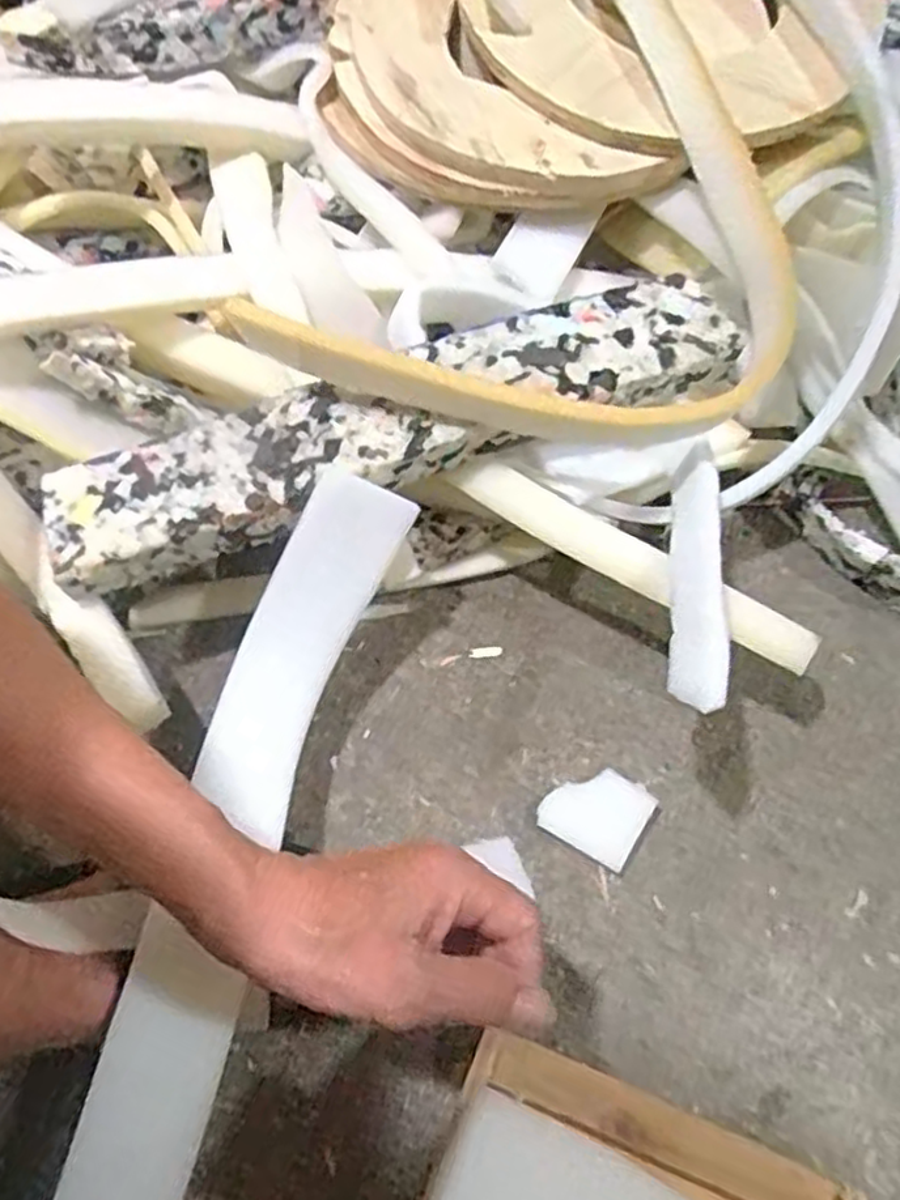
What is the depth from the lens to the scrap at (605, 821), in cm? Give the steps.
Edges: (542, 799), (634, 851)
True span across the line of sight ≈ 6.2 cm
Span in the image = √((634 - 542)² + (851 - 799)²) = 106 px
Focal length ≈ 820 px
Depth = focal length × true span / span in the image = 820 × 6.2 / 106 = 48.0 cm
